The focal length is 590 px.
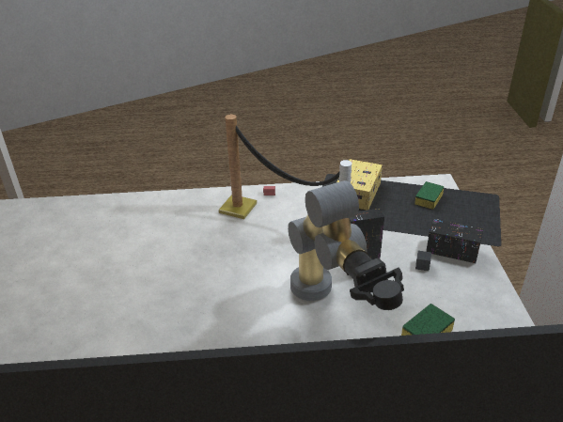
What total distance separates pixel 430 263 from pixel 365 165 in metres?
0.420

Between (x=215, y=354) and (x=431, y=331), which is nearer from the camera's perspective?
(x=215, y=354)

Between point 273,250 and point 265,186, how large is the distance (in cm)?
27.3

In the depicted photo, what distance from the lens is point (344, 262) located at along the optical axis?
1189 mm

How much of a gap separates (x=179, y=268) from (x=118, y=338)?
0.851 feet

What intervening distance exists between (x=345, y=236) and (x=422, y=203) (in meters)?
0.576

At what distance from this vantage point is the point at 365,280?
44.54 inches

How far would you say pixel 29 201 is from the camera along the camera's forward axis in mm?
1791

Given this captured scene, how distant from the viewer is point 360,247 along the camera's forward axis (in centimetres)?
120.4

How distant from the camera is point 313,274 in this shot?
1.400 meters

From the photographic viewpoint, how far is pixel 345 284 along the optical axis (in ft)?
4.824

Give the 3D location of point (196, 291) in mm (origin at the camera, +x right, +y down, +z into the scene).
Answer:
(-208, 200, 1460)

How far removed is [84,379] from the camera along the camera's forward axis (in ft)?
3.490

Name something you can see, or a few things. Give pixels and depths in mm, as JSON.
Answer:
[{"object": "cylinder", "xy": [387, 295], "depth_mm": 1073}, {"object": "sponge", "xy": [429, 195], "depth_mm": 1719}, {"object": "block", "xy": [423, 260], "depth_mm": 1488}, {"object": "box", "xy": [454, 241], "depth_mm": 1506}]

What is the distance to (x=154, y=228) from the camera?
1.669 metres

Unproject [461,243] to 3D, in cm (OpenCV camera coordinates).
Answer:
(45.7, 8.4, 150.4)
